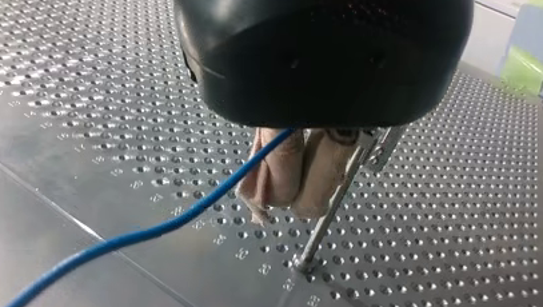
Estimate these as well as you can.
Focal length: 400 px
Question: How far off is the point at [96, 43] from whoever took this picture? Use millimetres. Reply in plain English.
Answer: Its depth is about 472 mm.

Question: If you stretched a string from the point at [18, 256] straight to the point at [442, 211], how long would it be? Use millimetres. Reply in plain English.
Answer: I get 349 mm.

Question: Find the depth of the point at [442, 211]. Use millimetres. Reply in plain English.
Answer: The point at [442, 211] sits about 388 mm away.

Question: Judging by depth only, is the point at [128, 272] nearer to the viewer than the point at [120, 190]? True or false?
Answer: True

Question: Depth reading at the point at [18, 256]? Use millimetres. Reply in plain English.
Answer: It's about 247 mm away.

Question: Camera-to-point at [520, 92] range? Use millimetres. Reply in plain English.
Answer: The point at [520, 92] sits about 720 mm away.

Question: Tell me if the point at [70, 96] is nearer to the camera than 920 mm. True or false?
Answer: True

